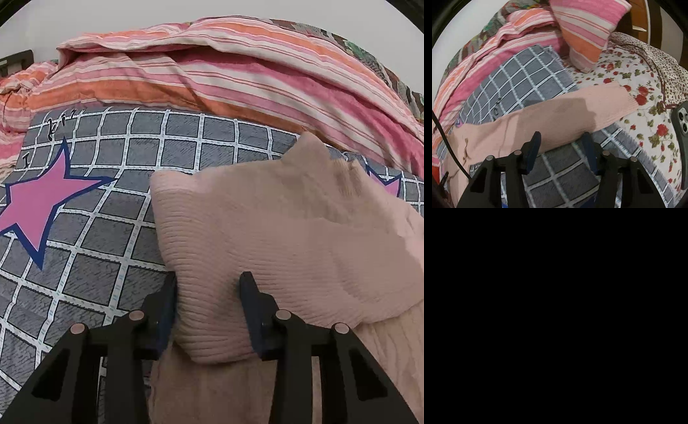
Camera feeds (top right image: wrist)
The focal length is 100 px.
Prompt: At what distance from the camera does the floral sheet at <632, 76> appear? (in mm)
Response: That's 147 millimeters.

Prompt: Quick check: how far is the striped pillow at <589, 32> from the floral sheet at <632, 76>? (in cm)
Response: Looks like 11 centimeters.

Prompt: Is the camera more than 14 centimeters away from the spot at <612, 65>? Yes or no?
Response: yes

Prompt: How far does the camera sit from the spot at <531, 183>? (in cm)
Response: The camera is 9 centimeters from the spot at <531, 183>.

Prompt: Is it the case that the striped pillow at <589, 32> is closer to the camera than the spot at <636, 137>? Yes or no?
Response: no

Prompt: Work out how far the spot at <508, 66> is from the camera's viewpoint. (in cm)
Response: That's 20 centimeters.

